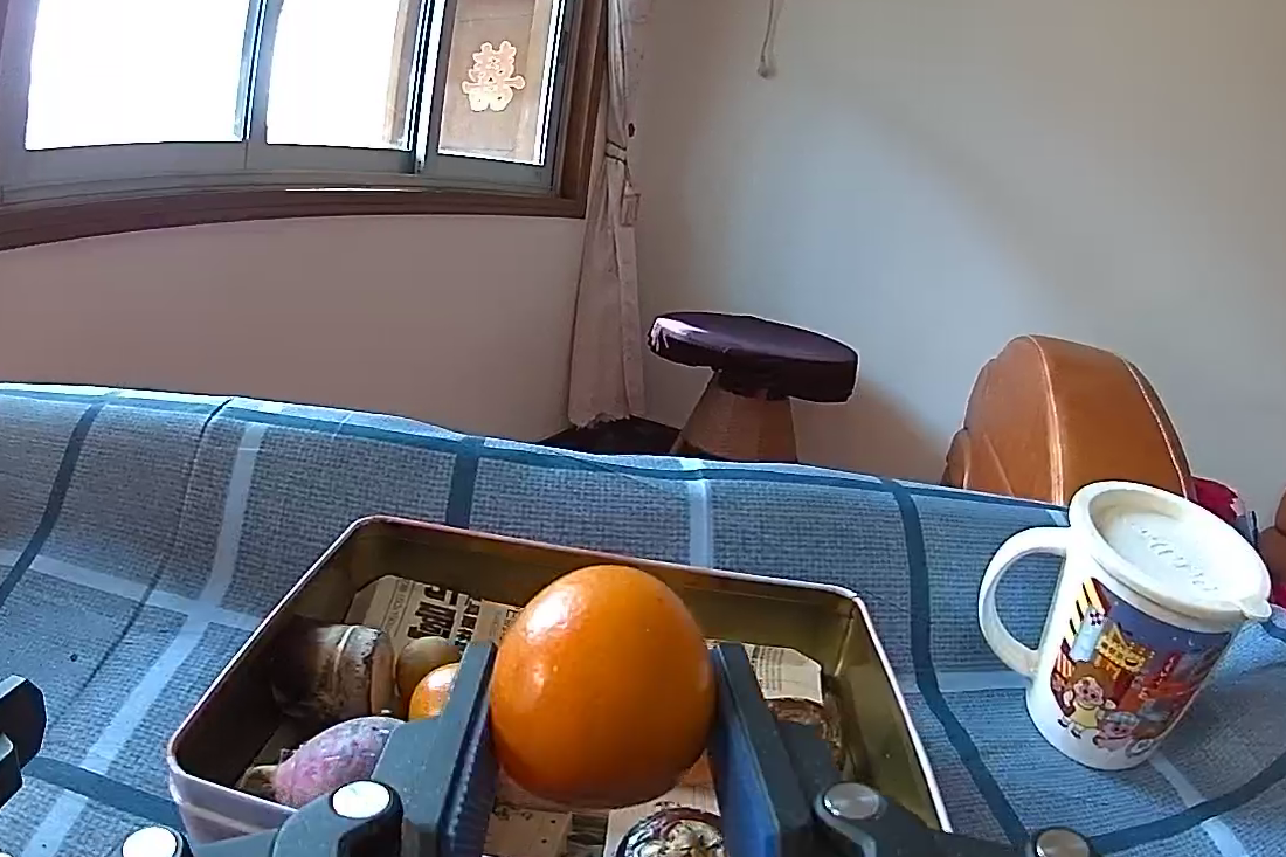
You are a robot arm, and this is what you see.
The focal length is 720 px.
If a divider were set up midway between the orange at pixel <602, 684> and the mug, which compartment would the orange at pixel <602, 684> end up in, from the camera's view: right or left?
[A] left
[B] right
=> [A]
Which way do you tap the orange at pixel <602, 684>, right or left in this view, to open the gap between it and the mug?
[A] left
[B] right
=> [A]
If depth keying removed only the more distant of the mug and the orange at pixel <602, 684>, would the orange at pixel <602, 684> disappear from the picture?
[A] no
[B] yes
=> [A]
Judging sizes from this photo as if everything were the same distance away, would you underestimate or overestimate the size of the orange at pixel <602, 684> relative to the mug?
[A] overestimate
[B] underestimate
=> [A]
